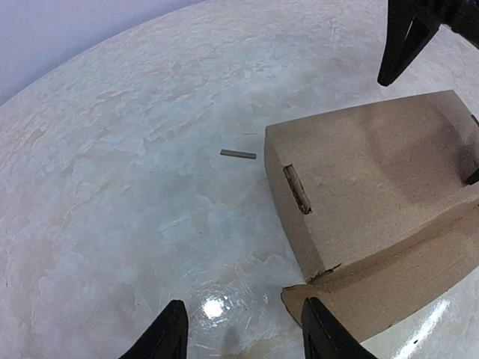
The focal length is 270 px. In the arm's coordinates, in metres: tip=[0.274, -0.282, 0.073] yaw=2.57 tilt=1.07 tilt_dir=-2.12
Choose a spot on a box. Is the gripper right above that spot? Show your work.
Box: at (371, 194)
Where the gripper would land: (249, 322)
Gap right in the picture ≈ 0.070 m
Gap up in the picture ≈ 0.054 m
Picture right, in the arm's axes = (cos(yaw), sin(yaw)) = (cos(2.57), sin(2.57)) = (-0.841, 0.541)
Picture up, in the arm's axes = (-sin(yaw), cos(yaw)) = (-0.541, -0.841)
Move = gap right × picture right + gap up × picture up = 0.070 × (-0.841, 0.541) + 0.054 × (-0.541, -0.841) = (-0.088, -0.008) m
Target = tip + move = (0.274, -0.282) + (-0.088, -0.008) = (0.186, -0.290) m
Length of the move = √((-0.088)² + (-0.008)²) = 0.088 m
Lined up (within 0.02 m)? 0.088 ≥ 0.02, so no
